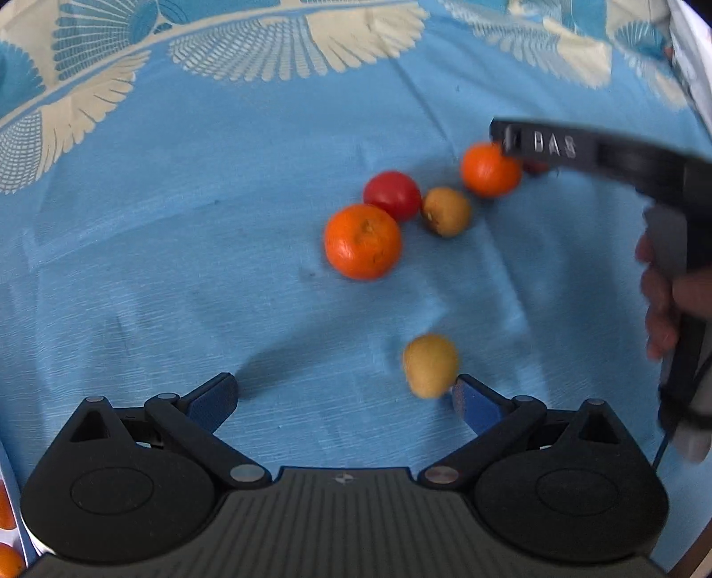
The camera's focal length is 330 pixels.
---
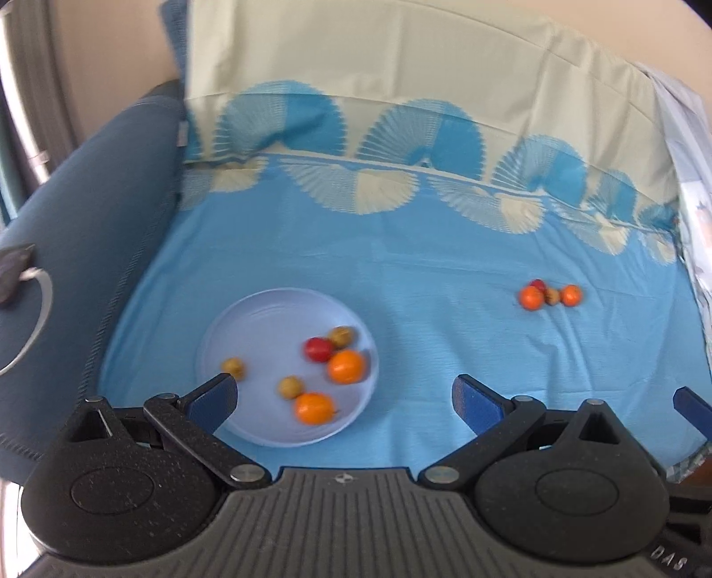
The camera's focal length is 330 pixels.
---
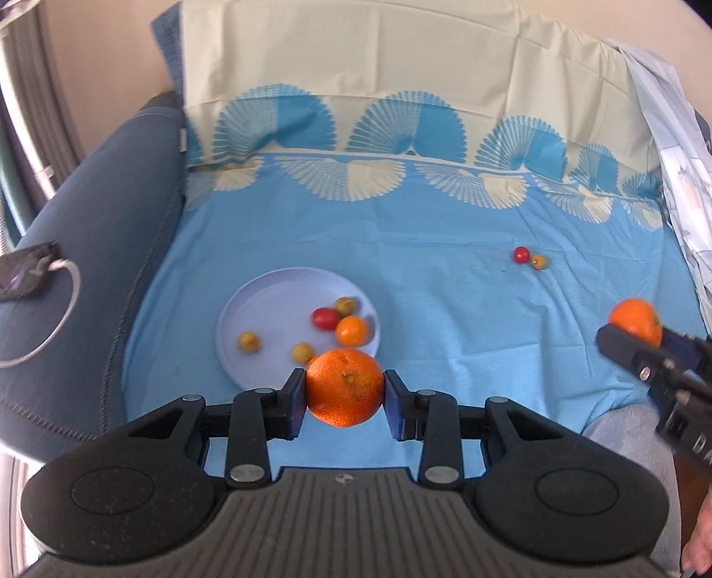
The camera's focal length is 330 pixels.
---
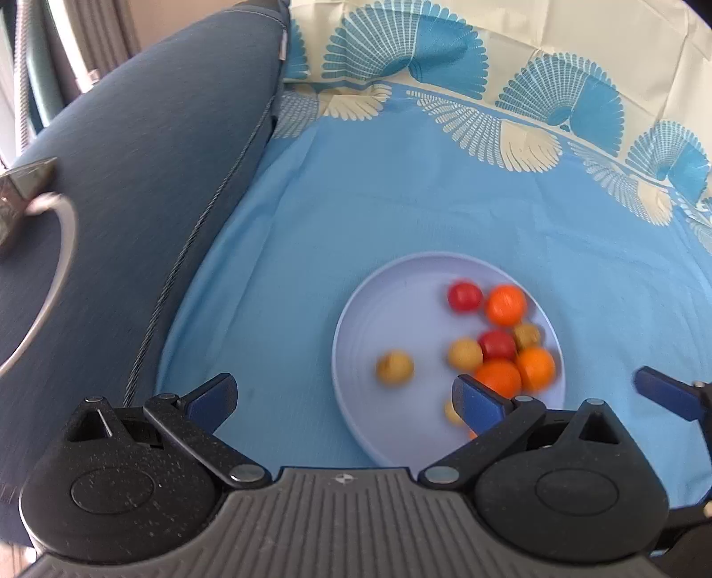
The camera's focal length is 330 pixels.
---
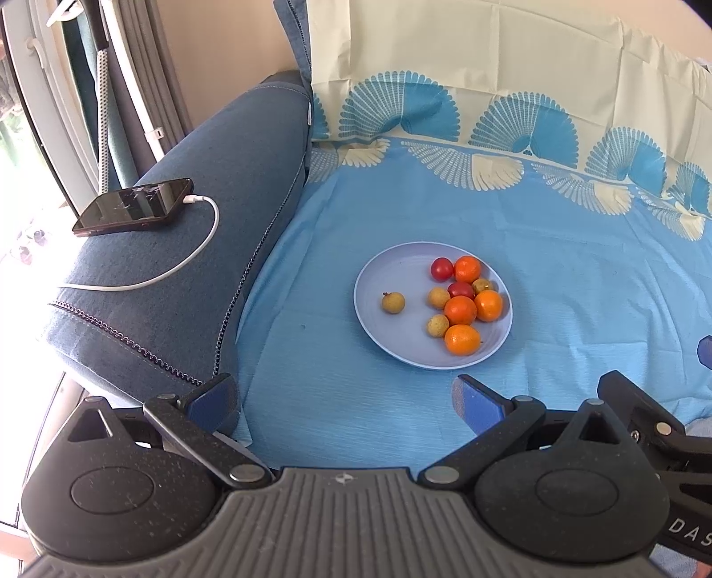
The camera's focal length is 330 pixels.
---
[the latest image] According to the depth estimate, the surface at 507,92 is 21.3 inches from the camera.
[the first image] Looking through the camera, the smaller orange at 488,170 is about 6.3 inches away.
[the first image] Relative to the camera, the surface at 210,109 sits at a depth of 8.1 inches.
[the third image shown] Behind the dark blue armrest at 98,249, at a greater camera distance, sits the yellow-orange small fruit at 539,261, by 7.1 inches.
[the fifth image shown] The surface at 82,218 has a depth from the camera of 12.0 inches.
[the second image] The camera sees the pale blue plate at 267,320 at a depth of 15.7 inches.
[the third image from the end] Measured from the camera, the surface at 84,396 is 10.3 inches away.
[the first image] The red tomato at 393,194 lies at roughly 6.4 inches from the camera.
